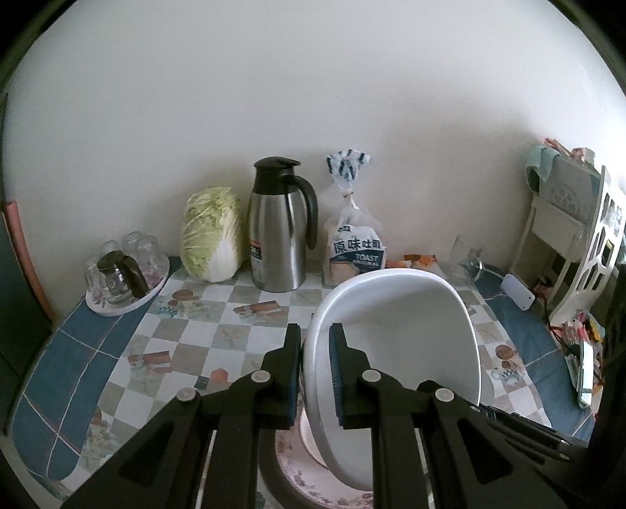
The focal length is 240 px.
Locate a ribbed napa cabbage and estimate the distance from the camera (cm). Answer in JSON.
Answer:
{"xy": [211, 235], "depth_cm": 44.7}

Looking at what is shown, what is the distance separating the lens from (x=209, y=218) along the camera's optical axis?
0.434 m

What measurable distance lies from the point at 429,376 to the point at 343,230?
0.368 m

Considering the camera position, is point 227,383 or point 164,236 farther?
point 164,236

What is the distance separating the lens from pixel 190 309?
45.8 cm

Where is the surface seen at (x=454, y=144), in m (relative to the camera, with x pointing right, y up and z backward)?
(0.356, 0.312, -0.465)

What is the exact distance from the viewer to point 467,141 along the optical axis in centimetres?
45.6

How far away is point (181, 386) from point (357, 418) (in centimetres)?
36.3

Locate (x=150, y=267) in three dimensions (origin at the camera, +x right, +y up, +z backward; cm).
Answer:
(-42.4, 0.4, -53.1)

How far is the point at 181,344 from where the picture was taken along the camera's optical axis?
38.2 cm

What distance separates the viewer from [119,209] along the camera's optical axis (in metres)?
0.541

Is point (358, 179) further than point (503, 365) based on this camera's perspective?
Yes

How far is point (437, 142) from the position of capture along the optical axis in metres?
0.466

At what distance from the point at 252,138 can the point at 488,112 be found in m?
0.623

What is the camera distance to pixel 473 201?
0.537m

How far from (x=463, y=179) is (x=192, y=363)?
739mm

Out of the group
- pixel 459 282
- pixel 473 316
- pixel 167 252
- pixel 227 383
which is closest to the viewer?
pixel 227 383

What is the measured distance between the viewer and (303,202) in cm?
48.3

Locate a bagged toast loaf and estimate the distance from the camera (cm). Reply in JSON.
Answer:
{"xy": [356, 251], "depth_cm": 48.2}

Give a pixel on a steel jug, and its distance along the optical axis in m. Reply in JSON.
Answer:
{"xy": [280, 243], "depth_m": 0.475}
